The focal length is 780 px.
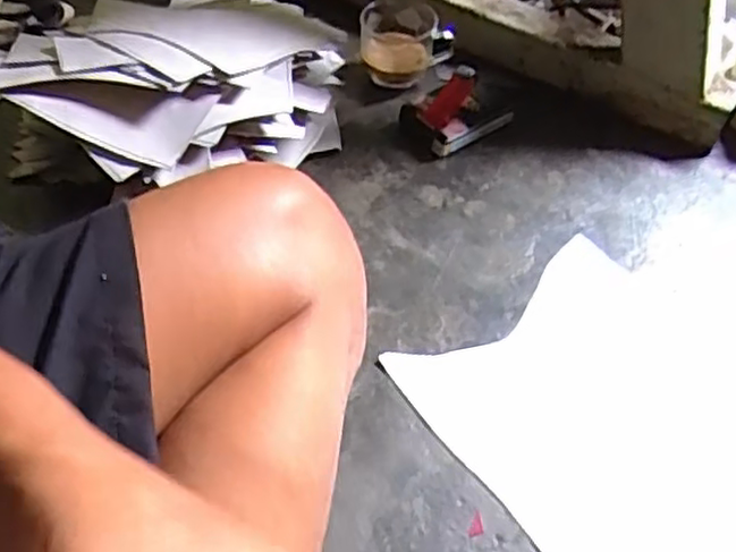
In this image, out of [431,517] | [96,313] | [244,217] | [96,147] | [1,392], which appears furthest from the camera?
[96,147]

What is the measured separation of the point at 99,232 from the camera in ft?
1.31

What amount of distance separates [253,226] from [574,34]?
48.5 centimetres

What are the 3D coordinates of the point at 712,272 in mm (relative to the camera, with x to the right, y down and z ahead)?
(283, -3, 659)

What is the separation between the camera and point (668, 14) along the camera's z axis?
0.69 meters

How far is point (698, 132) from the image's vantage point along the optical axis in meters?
0.73

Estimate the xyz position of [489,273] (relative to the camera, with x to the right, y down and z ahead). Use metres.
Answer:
(0.097, -0.002, 0.632)

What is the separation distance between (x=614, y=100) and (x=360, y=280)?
0.41m

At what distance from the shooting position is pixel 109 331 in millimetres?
371

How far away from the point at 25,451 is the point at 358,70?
2.082 ft

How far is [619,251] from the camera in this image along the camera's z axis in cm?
66.8

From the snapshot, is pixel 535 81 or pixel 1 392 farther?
pixel 535 81

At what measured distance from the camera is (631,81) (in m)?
0.74

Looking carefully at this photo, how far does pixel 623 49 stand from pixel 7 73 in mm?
536

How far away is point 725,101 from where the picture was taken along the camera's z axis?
72.4cm

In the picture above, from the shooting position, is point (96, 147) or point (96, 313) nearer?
point (96, 313)

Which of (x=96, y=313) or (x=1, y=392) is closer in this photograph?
(x=1, y=392)

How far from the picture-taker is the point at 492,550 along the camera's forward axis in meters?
0.49

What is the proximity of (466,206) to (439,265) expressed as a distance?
77 millimetres

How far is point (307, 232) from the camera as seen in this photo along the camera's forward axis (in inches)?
17.08

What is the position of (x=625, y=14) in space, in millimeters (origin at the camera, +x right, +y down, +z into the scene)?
(229, -234, 713)

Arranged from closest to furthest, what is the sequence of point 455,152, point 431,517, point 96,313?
point 96,313
point 431,517
point 455,152
